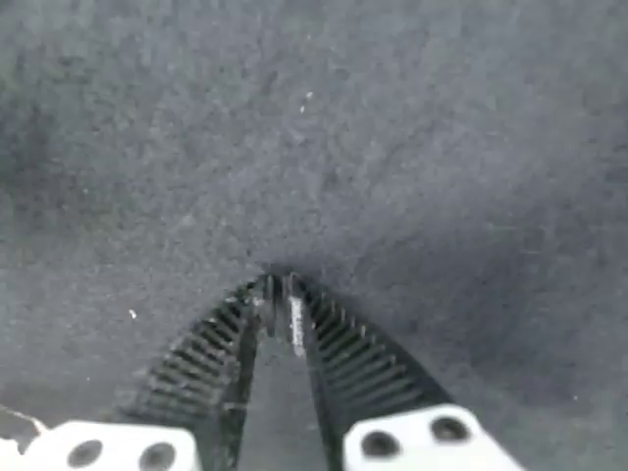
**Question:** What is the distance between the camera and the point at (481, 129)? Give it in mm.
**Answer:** 99

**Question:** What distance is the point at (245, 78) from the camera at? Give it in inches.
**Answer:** 4

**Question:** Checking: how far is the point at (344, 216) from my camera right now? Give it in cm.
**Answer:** 11

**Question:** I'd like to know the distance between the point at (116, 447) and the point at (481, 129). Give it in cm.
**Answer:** 9

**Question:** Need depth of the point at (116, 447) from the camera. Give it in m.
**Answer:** 0.07

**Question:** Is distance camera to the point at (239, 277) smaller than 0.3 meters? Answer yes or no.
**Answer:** Yes.

